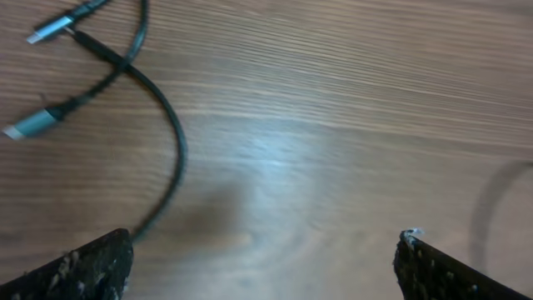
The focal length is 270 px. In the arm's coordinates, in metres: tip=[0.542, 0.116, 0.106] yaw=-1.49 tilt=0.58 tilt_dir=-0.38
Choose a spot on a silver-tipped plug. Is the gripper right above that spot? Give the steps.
Silver-tipped plug: pixel (47, 30)
Where the gripper would land: (223, 203)
Error right in the image ≈ -0.114 m
Error up in the image ≈ 0.113 m
Image right, in the arm's axes = (cos(yaw), sin(yaw)) = (cos(-1.49), sin(-1.49)) = (0.081, -0.997)
Image up, in the arm's axes = (-sin(yaw), cos(yaw)) = (0.997, 0.081)
Move = error right × image right + error up × image up = -0.114 × (0.081, -0.997) + 0.113 × (0.997, 0.081) = (0.103, 0.123) m
Goal = tip + move = (0.542, 0.116) + (0.103, 0.123) = (0.645, 0.239) m
Length of the move = √(0.103² + 0.123²) = 0.160 m
Lined up (within 0.02 m)? 0.160 ≥ 0.02, so no
